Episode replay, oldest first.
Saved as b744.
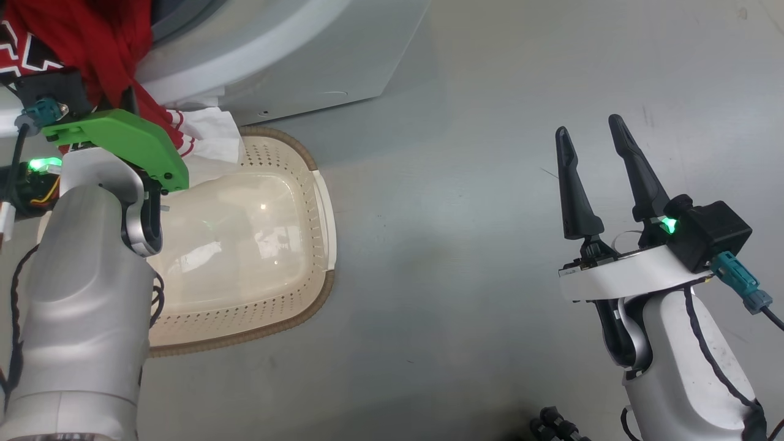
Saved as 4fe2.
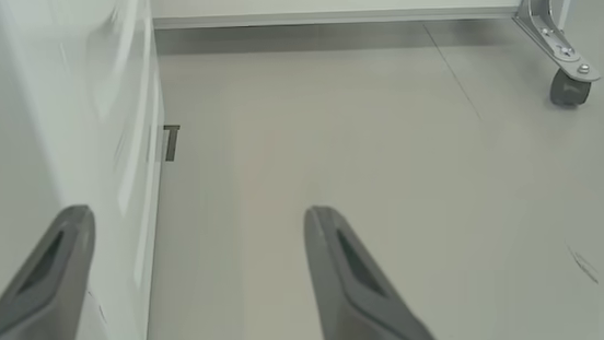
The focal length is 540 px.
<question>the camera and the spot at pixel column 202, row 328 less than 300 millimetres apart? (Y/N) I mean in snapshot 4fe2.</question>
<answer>N</answer>
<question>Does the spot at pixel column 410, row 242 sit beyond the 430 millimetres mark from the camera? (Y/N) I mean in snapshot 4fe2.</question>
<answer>Y</answer>
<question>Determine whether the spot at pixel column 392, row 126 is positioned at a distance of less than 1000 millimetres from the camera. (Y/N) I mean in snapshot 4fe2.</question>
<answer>Y</answer>
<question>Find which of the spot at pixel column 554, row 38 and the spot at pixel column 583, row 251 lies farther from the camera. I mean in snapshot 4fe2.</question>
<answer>the spot at pixel column 554, row 38</answer>
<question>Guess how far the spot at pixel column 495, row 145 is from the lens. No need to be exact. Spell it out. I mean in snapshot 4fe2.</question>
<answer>seven hundred seventy-two millimetres</answer>
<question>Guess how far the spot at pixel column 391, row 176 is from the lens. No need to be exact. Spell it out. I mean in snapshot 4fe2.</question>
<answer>seven hundred eleven millimetres</answer>
